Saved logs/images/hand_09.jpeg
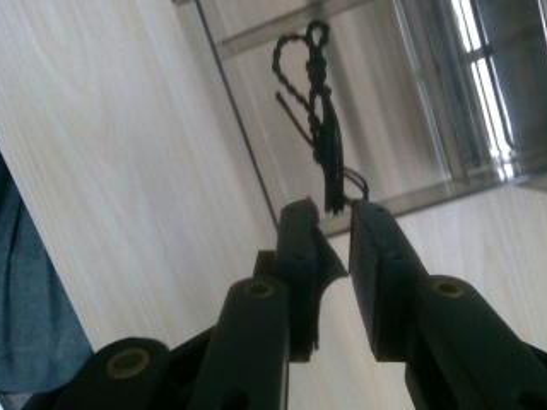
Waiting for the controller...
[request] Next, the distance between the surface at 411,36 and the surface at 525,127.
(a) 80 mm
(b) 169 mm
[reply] a
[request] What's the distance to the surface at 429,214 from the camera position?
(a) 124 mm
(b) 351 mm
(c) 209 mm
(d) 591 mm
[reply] c
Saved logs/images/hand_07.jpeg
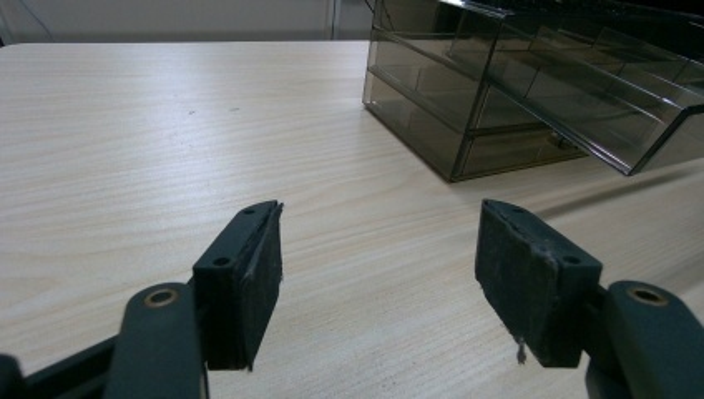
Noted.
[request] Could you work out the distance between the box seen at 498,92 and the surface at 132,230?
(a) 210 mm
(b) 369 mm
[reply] a
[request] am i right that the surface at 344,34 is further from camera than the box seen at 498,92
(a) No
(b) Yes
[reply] b
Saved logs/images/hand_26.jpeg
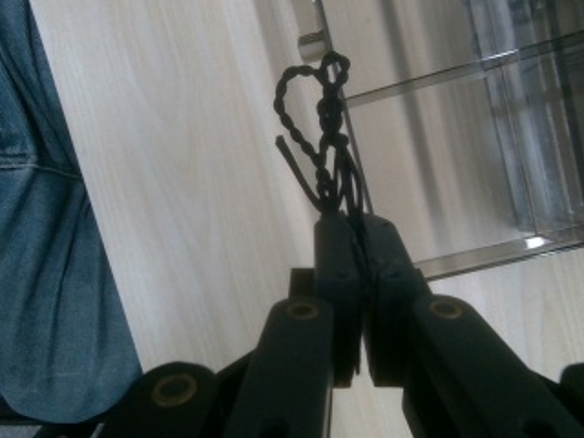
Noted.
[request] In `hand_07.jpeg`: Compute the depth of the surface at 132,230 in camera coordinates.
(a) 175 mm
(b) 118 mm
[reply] a
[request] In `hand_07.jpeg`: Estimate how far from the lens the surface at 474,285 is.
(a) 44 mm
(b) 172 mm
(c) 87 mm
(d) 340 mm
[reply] b
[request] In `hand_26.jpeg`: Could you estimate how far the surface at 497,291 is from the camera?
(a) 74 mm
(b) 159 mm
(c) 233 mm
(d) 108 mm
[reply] c
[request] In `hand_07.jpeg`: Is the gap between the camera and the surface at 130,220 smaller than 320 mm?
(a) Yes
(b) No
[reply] a
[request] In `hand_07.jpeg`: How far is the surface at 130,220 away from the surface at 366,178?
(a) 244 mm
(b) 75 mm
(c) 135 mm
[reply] c
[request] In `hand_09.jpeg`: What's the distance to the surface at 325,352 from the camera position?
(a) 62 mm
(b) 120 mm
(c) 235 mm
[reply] c
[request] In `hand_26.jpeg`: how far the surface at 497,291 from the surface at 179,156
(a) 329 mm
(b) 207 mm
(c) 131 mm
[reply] b
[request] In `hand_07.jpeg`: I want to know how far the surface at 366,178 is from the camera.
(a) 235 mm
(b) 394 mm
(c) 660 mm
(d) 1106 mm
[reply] a
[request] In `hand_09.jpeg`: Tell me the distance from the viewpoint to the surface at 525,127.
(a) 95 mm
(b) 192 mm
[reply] b
